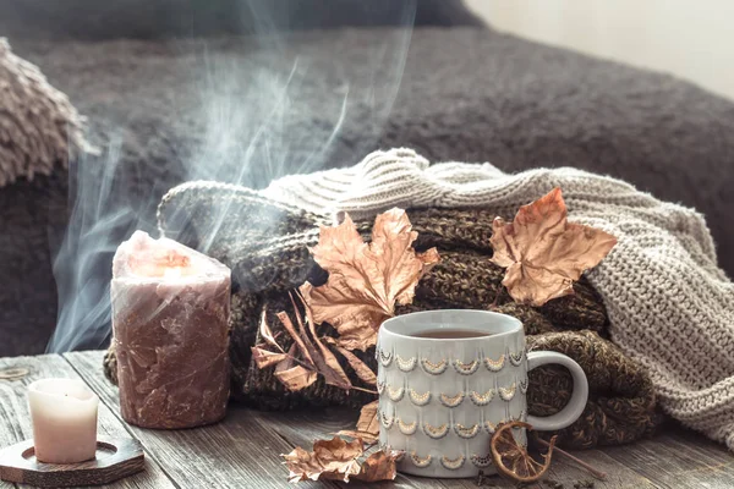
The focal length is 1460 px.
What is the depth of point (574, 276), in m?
0.940
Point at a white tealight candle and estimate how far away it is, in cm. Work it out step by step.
Position in the image: (63, 421)
Edge pixels: (55, 379), (71, 462)
Apparent size = sqrt((71 - 55)^2 + (462 - 379)^2) = 85 px
Real size ≈ 5.0 cm
Distance = focal length * real size / apparent size = 1460 * 5.0 / 85 = 85.9 cm
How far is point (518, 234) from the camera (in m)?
0.952
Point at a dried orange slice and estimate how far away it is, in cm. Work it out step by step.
Position in the image: (518, 455)
Edge pixels: (494, 432), (540, 477)
Apparent size = sqrt((540 - 494)^2 + (477 - 432)^2) = 64 px
Real size ≈ 3.8 cm
Distance = focal length * real size / apparent size = 1460 * 3.8 / 64 = 86.7 cm
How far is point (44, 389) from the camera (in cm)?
87.3
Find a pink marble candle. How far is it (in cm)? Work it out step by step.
Position in the image: (170, 334)
Edge pixels: (160, 238), (180, 427)
Apparent size = sqrt((180 - 160)^2 + (427 - 238)^2) = 190 px
Real size ≈ 12.4 cm
Distance = focal length * real size / apparent size = 1460 * 12.4 / 190 = 95.3 cm
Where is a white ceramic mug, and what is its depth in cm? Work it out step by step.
Position in the image: (460, 390)
Edge pixels: (379, 402), (582, 371)
Apparent size = sqrt((582 - 379)^2 + (402 - 371)^2) = 205 px
Real size ≈ 12.2 cm
Distance = focal length * real size / apparent size = 1460 * 12.2 / 205 = 86.9 cm
